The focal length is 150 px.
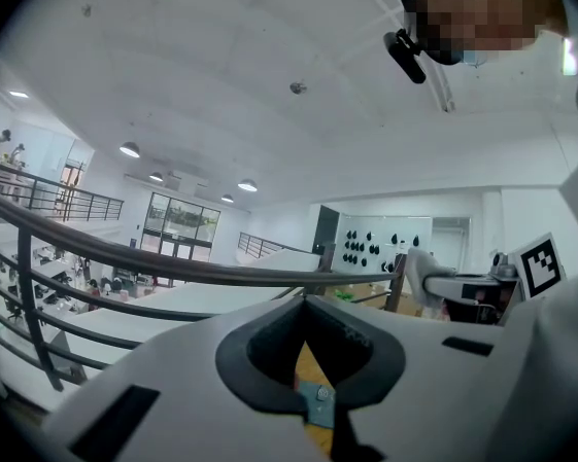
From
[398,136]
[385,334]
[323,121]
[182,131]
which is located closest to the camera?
[385,334]

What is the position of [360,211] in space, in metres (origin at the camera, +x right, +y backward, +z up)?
(2.126, -4.344, 0.577)

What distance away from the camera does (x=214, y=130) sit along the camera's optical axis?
3061 mm

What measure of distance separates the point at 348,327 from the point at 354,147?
3409mm

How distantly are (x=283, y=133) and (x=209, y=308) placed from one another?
11.594 ft

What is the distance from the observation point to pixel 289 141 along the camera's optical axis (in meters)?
3.32

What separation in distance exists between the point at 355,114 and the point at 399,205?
8.231 ft

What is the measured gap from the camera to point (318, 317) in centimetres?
9.0

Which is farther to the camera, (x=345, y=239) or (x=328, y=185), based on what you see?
(x=345, y=239)

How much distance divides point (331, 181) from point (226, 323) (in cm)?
327.3

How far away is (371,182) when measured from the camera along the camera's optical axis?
2.33 meters

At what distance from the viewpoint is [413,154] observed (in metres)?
1.80

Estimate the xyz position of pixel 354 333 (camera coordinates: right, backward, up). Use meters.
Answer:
(0.030, -0.063, -0.049)

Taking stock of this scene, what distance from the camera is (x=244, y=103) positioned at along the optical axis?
2.40 metres

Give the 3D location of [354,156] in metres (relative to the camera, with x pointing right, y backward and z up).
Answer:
(1.271, -2.668, 1.446)

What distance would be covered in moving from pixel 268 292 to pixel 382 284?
2.66 m

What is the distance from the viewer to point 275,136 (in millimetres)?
3211

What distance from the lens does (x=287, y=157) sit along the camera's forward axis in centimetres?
388.9

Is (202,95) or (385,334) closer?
(385,334)

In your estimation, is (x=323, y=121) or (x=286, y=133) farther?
(x=286, y=133)

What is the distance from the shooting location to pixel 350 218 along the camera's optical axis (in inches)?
186.59

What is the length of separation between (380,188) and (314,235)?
2111 millimetres

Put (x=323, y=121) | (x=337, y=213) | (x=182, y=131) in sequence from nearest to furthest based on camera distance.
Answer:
(x=323, y=121)
(x=182, y=131)
(x=337, y=213)
